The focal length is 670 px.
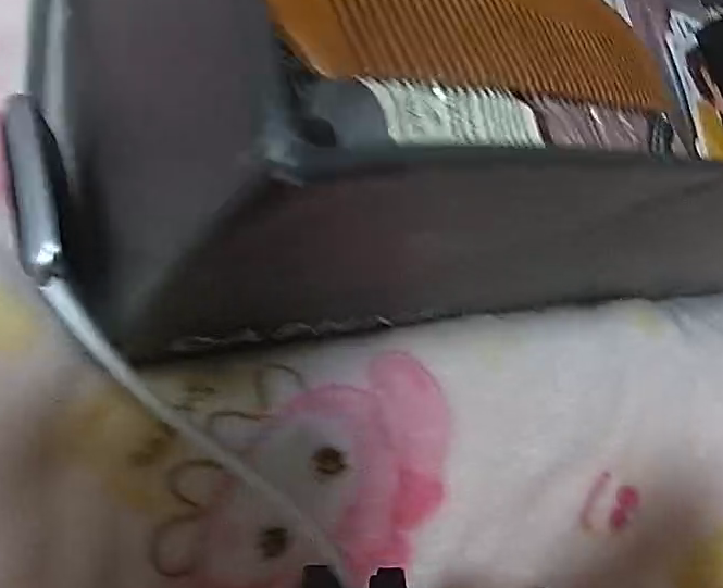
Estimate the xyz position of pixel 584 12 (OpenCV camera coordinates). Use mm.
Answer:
(61, -81, 168)

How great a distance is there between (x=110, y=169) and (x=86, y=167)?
1.9cm

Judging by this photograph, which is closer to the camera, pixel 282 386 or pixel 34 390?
pixel 34 390

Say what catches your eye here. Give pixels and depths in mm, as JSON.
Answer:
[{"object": "smartwatch", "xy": [37, 198], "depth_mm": 117}, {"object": "wooden comb", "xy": [462, 12], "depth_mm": 139}, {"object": "white strap", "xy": [202, 436], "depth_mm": 138}, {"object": "black box", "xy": [158, 67], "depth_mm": 79}]

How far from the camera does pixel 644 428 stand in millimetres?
205

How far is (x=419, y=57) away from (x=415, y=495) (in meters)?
0.104

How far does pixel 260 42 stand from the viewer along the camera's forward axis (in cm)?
5.7

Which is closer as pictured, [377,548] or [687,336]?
[377,548]

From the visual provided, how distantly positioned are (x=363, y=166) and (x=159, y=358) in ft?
0.299

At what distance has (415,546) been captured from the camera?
0.526 ft

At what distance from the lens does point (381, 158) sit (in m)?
0.061

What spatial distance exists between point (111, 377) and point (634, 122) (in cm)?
14.5

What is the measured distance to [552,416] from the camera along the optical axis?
187mm

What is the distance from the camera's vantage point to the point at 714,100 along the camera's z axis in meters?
0.227

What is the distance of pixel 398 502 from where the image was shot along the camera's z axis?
6.27 inches

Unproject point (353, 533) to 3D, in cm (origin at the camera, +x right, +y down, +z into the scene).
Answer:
(-0.2, 5.7, 15.2)

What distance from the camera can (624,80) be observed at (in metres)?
0.167

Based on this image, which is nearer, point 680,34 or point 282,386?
point 282,386
